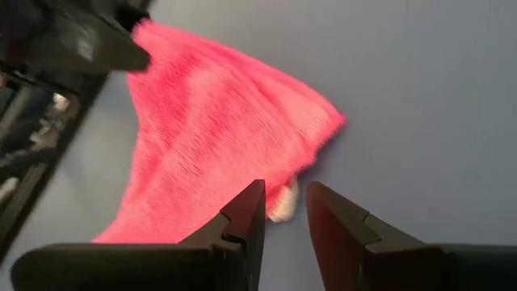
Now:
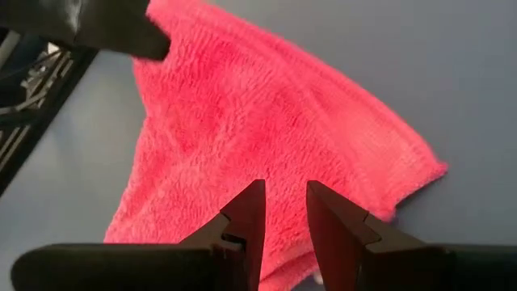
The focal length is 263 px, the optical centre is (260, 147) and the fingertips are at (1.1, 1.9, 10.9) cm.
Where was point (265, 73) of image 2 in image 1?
[220, 75]
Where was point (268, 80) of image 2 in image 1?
[224, 80]
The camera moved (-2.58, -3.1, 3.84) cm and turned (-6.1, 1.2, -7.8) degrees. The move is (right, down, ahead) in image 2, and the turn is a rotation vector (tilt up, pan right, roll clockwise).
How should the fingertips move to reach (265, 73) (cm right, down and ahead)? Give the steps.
Same point in image 1: (220, 75)
Lens distortion: small
Corrected for the turn = (220, 75) rotated by (6.1, -1.2, 7.8) degrees = (225, 38)
Disparity in x = 225 - 265 = -40 px
Pixels from centre = 225 - 260 = -35 px
Depth = (focal length * move right - pixels from centre * move ahead) / disparity = (263 * (-2.58) - (-35) * 3.84) / (-40) = (-678.54 - (-134.4)) / (-40) = -544.14 / (-40) = 13.6 cm
Right of the camera = (x - centre x) * depth / focal length = (265 - 260) * 13.6 / 263 = 0.3 cm
Down from the camera = (y - centre y) * depth / focal length = (73 - 147) * 13.6 / 263 = -3.8 cm
Offset = (right, down, depth) - fingertips = (0.3, -3.8, 13.6) - (1.1, 1.9, 10.9) = (-0.8, -5.7, 2.7) cm
If I closed now, would that point be between the fingertips? no
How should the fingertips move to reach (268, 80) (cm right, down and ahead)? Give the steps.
Same point in image 1: (224, 80)
Lens distortion: small
Corrected for the turn = (224, 80) rotated by (6.1, -1.2, 7.8) degrees = (229, 44)
Disparity in x = 229 - 268 = -39 px
Pixels from centre = 229 - 260 = -31 px
Depth = (focal length * move right - pixels from centre * move ahead) / disparity = (263 * (-2.58) - (-31) * 3.84) / (-39) = (-678.54 - (-119.04)) / (-39) = -559.5 / (-39) = 14.3 cm
Right of the camera = (x - centre x) * depth / focal length = (268 - 260) * 14.3 / 263 = 0.4 cm
Down from the camera = (y - centre y) * depth / focal length = (80 - 147) * 14.3 / 263 = -3.6 cm
Offset = (right, down, depth) - fingertips = (0.4, -3.6, 14.3) - (1.1, 1.9, 10.9) = (-0.7, -5.5, 3.4) cm
If I closed now, would that point be between the fingertips? no
